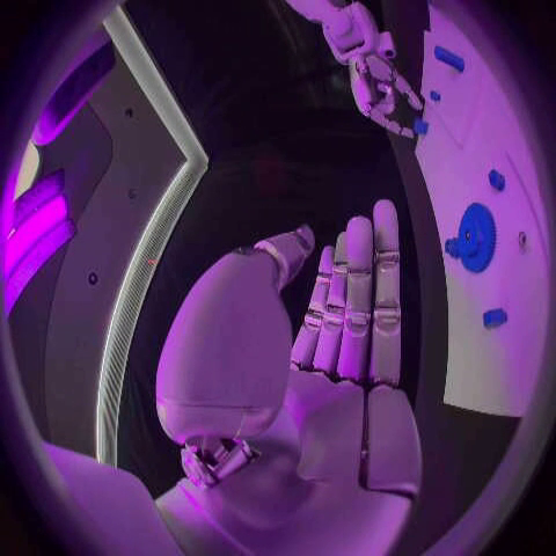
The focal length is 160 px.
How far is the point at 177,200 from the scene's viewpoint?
1127 millimetres

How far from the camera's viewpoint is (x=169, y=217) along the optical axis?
1050 millimetres

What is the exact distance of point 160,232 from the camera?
0.98m
